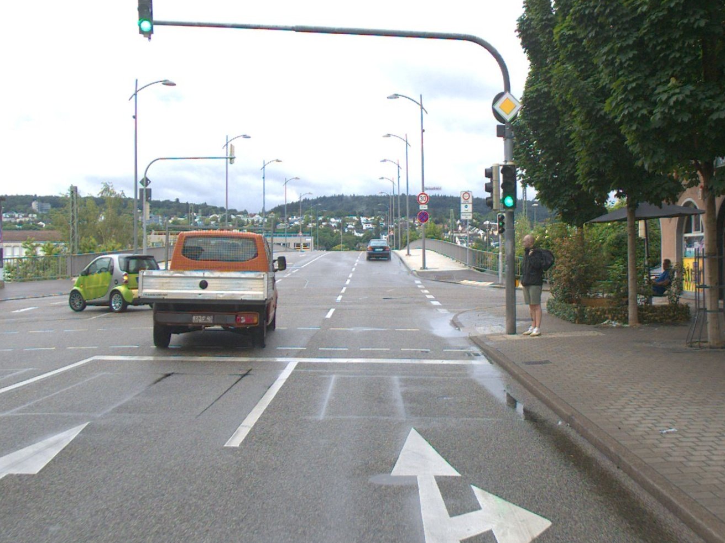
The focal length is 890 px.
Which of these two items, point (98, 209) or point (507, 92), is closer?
point (507, 92)

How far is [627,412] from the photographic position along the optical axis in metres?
8.31

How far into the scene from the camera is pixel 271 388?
10602 mm

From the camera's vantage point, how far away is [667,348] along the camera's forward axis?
13.4m

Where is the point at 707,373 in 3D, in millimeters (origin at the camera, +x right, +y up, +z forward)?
(4144, -1174, 10593)

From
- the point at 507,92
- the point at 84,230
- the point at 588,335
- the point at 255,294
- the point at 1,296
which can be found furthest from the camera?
the point at 84,230

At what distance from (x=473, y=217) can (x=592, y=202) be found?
2330cm

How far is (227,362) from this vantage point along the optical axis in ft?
42.7

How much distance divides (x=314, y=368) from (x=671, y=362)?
188 inches

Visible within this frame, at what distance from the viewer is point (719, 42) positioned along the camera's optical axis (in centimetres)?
1357

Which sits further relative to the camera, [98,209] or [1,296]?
[98,209]

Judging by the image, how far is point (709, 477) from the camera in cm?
584

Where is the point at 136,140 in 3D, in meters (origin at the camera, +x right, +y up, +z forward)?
(-10.26, 5.71, 40.99)

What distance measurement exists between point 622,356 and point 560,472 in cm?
629

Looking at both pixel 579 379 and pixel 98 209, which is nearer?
pixel 579 379

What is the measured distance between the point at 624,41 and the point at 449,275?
97.0 feet

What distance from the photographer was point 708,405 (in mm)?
8513

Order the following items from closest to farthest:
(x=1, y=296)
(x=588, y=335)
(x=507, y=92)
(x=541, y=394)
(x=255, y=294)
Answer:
(x=541, y=394), (x=255, y=294), (x=588, y=335), (x=507, y=92), (x=1, y=296)

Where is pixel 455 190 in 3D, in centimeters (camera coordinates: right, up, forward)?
(482, 399, 4594)

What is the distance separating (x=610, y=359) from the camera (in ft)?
40.0

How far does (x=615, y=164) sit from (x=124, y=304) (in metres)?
13.7

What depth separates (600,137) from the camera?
56.0 ft

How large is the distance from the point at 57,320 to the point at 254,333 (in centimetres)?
978
